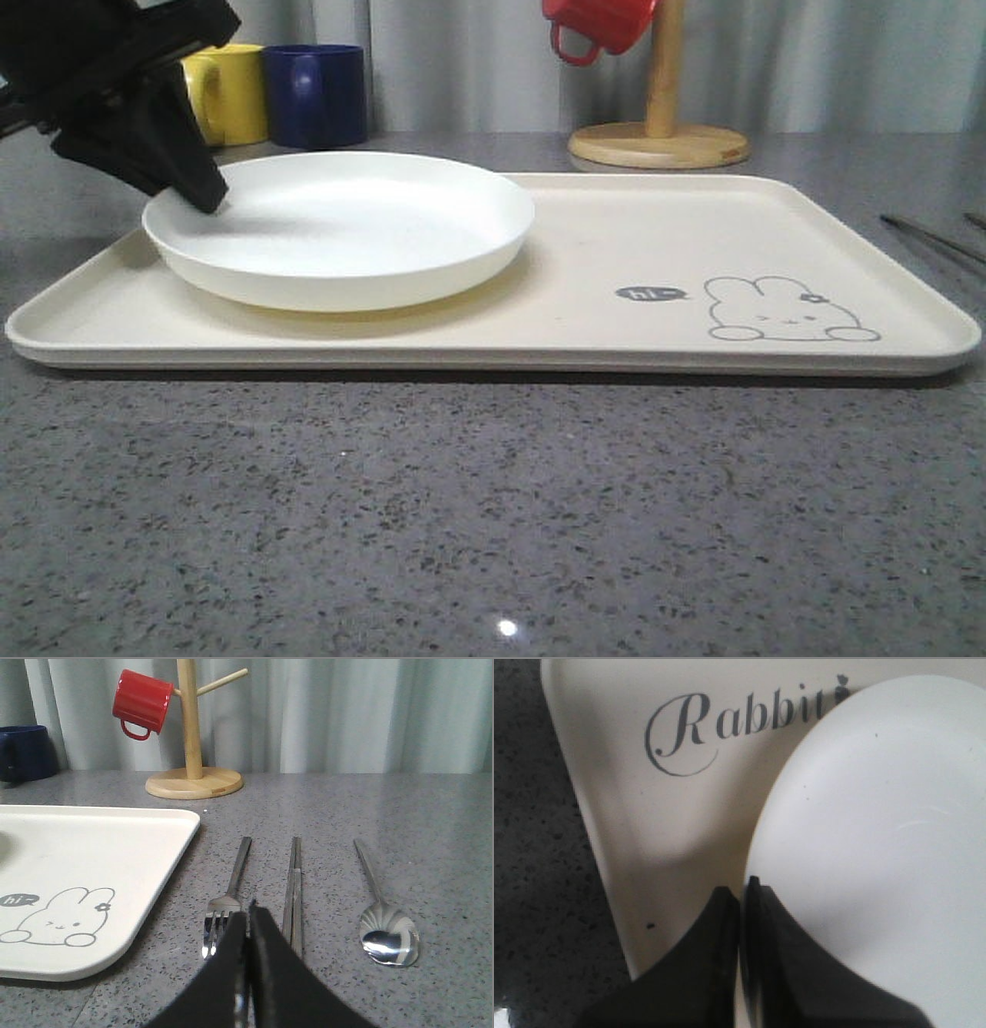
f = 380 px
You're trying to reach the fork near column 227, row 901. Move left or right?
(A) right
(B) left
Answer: B
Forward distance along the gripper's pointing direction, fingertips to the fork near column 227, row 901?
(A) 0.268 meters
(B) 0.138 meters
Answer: B
